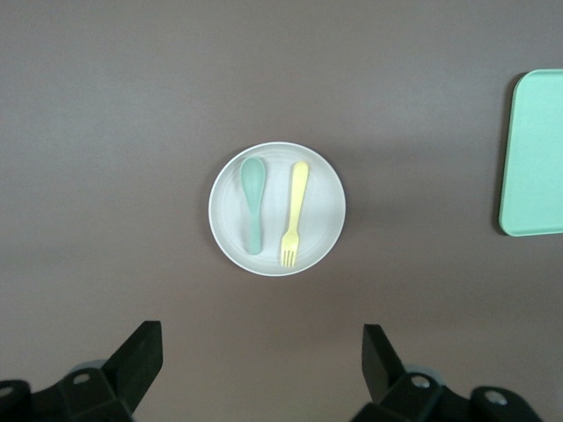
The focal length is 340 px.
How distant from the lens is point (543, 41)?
0.520 metres

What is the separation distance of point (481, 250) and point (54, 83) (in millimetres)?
697

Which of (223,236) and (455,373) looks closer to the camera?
(223,236)

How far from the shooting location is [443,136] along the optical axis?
1.743 ft

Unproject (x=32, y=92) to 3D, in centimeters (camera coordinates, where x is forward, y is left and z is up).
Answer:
(44.2, 32.9, 16.0)

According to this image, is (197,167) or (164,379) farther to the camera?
(164,379)

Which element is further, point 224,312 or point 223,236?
point 224,312

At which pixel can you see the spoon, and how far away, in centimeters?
(253, 202), 49.8 centimeters

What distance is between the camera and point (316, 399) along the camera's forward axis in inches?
23.72

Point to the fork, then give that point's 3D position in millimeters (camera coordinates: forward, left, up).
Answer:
(296,211), at (514, -18, 5)

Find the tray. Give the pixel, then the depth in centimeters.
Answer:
(534, 165), 55.4 centimeters

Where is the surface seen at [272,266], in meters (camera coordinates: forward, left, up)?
(0.531, 0.019, -0.081)

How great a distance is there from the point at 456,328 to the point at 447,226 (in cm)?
19.4

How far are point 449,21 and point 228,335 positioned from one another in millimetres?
587

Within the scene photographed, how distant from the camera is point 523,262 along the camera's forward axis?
23.63 inches

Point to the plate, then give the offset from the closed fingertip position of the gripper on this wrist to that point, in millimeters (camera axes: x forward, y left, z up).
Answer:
(277, 255), offset (369, 0, -1)

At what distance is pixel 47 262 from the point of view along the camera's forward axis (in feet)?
1.610

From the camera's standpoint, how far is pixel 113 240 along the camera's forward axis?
0.497 meters

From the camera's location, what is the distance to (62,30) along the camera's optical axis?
17.00 inches

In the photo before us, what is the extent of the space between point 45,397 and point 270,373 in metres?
0.525

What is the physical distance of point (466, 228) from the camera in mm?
571
